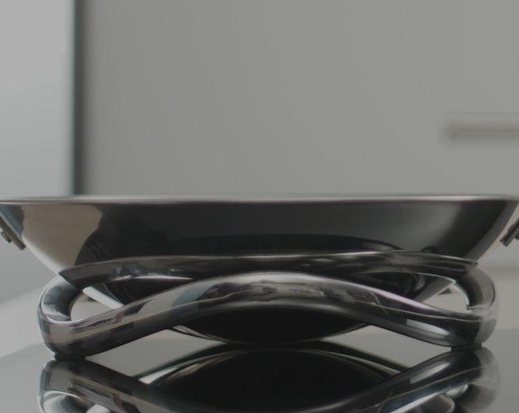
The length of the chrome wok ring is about 27 centimetres.
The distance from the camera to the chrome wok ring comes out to 63 centimetres.
